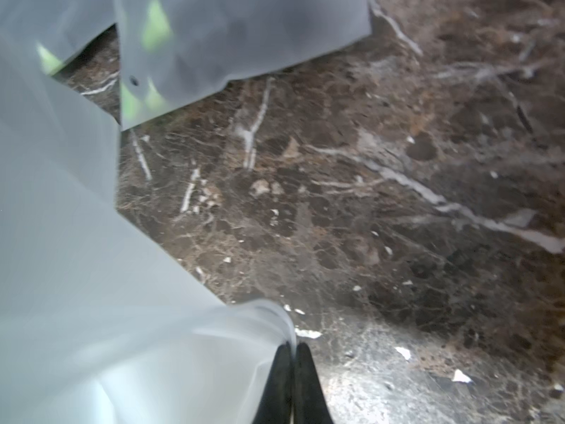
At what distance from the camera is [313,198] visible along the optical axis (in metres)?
0.165

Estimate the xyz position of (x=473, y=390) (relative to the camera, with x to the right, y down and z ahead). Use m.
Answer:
(0.099, 0.086, 0.118)

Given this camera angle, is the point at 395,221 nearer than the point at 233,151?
Yes

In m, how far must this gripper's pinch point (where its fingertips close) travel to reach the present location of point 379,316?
0.071

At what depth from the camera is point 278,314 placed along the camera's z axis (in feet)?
0.543

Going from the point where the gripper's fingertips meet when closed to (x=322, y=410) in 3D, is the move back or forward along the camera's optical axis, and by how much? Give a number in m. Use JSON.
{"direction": "back", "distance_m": 0.033}

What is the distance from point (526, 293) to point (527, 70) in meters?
0.109

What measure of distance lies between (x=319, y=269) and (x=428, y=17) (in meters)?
0.163

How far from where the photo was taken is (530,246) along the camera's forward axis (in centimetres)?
11.5

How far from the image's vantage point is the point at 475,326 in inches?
4.75

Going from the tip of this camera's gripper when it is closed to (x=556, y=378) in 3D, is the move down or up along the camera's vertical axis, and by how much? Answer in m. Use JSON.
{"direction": "down", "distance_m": 0.020}

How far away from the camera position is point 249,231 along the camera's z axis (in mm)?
183

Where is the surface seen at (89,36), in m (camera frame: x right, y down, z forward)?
(-0.209, -0.177, 0.268)

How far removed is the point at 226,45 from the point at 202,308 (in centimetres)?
18.1

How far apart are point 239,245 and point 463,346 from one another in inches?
5.91

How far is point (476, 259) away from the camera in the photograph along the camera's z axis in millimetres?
124

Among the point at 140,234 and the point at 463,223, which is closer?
the point at 463,223

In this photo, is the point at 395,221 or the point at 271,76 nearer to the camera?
the point at 395,221

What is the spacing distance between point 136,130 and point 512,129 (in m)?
0.303

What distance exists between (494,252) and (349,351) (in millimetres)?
95

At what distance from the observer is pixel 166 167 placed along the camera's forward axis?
22.7 centimetres

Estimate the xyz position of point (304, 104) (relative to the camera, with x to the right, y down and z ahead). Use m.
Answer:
(0.016, -0.073, 0.176)

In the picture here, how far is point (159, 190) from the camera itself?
0.745 ft

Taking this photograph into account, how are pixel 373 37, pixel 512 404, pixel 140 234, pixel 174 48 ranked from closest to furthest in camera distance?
pixel 512 404, pixel 373 37, pixel 174 48, pixel 140 234

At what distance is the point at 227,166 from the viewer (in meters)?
0.198

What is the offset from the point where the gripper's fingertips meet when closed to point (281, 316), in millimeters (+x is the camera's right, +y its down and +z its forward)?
(-4, 15, 70)

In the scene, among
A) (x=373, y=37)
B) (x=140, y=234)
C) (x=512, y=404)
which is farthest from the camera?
(x=140, y=234)
